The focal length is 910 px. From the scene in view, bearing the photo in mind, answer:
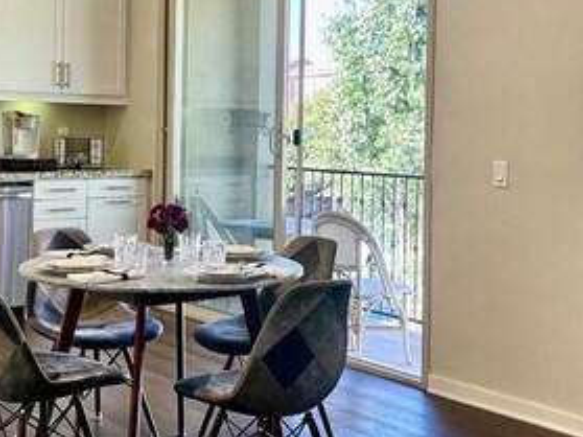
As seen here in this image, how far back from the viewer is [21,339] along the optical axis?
2618 millimetres

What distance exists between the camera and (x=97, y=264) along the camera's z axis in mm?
3149

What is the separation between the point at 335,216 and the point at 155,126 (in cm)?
174

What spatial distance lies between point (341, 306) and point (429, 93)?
6.56ft

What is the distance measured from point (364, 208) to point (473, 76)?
2.38 meters

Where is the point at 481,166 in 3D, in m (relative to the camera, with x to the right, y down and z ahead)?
(0.87, -0.24, 4.24)

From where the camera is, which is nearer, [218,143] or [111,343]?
[111,343]

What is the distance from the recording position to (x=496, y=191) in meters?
4.18

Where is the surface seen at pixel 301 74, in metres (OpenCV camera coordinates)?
(0.06, -0.85, 5.33)

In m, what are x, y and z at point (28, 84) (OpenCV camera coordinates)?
(-1.75, -0.89, 5.97)

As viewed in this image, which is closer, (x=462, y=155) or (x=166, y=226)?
(x=166, y=226)

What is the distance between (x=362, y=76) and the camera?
21.5ft

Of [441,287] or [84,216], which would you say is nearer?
[441,287]

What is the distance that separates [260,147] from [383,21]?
152 centimetres

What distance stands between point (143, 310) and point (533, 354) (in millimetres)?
1911

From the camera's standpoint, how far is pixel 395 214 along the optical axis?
6.39m

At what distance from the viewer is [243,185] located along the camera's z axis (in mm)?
5709

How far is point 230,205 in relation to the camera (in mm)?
5825

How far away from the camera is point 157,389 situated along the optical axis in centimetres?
435

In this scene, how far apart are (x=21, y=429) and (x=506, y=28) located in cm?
266

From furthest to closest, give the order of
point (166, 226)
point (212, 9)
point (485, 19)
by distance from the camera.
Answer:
1. point (212, 9)
2. point (485, 19)
3. point (166, 226)

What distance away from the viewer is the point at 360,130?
21.8 ft

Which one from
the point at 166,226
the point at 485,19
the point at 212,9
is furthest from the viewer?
the point at 212,9
